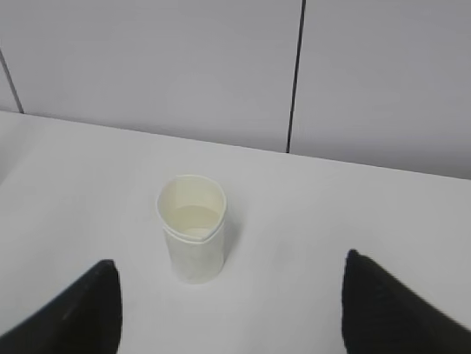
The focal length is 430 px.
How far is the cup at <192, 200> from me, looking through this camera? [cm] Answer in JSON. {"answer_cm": 43.0}
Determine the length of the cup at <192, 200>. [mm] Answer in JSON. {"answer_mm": 106}
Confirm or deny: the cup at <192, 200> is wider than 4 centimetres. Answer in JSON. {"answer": true}
